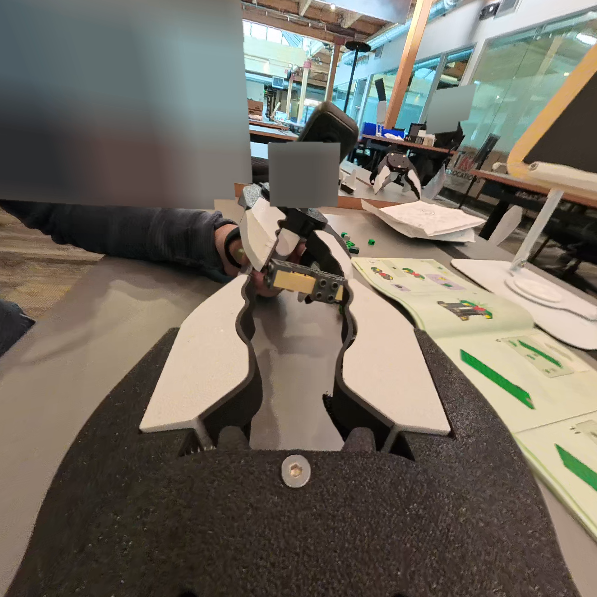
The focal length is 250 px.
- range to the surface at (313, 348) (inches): 9.3
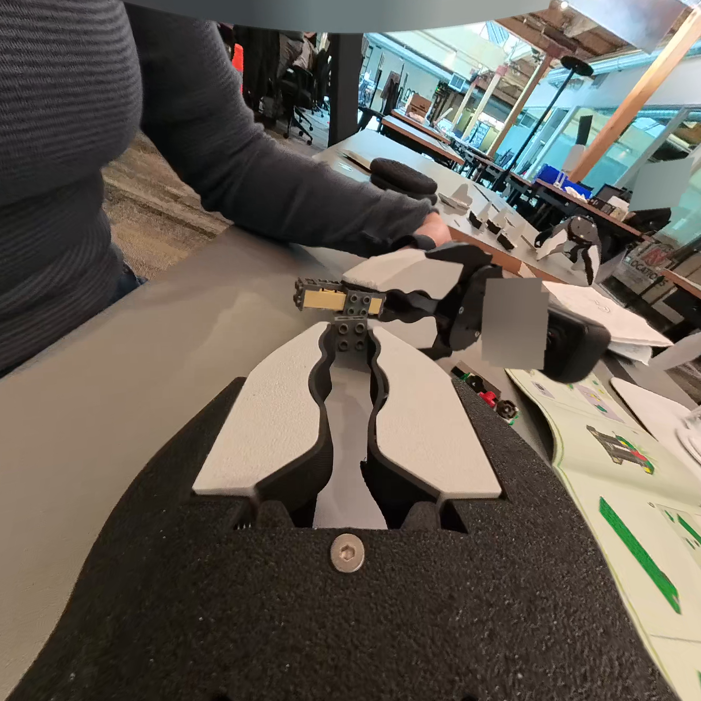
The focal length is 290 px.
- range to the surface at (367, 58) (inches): 186.4
